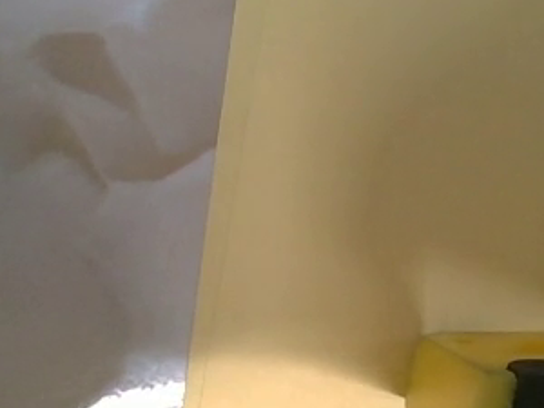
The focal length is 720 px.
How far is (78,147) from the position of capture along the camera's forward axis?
0.308ft

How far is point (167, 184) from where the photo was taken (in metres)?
0.103

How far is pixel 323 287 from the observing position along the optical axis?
125mm

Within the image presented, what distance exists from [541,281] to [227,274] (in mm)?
87

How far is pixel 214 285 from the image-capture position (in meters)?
0.111

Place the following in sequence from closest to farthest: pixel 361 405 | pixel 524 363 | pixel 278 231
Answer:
pixel 524 363, pixel 278 231, pixel 361 405

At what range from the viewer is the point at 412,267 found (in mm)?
138

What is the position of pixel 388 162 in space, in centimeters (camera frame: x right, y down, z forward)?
(2.1, -0.7, 12.8)

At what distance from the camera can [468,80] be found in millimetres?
136

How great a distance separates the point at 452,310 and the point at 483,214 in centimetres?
2.1

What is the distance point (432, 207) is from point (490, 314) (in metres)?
0.034

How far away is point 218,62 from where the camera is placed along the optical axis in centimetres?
10.4

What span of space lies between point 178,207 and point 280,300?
0.026m

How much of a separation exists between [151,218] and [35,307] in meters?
0.020

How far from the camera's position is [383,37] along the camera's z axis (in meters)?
0.121

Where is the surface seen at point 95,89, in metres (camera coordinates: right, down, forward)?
(-0.023, -0.015, 0.094)

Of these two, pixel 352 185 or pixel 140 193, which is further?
pixel 352 185

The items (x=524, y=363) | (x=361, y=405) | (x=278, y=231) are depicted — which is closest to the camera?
(x=524, y=363)

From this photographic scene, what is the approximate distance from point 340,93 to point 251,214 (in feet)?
0.082

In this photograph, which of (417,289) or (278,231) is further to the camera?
(417,289)

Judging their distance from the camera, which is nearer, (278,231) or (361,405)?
(278,231)

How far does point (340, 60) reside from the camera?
4.60 inches

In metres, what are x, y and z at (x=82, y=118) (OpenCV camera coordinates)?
(-0.025, -0.011, 0.094)
